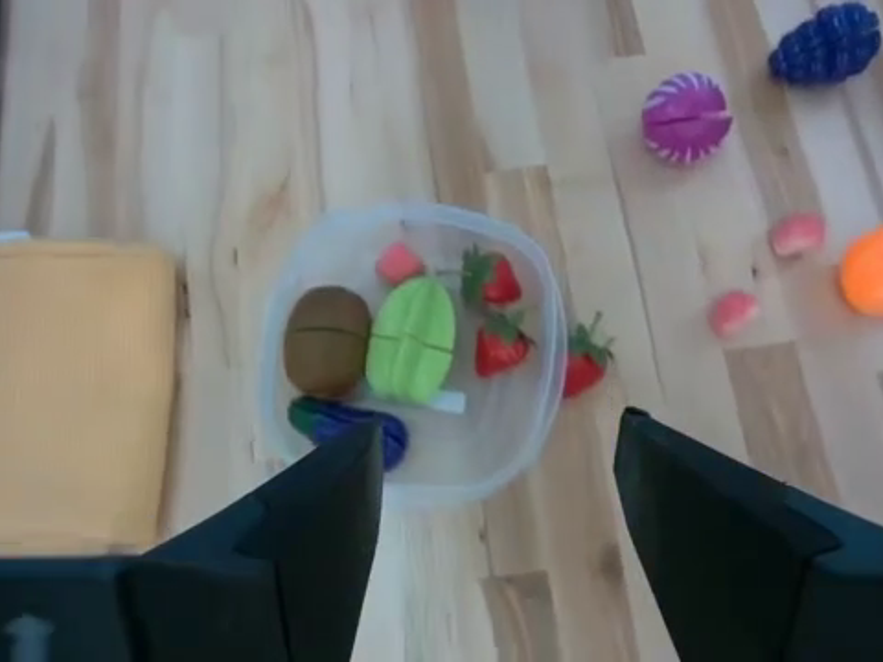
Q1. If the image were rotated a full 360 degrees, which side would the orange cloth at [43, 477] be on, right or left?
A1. Left

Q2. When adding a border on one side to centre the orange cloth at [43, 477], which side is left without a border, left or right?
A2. Right

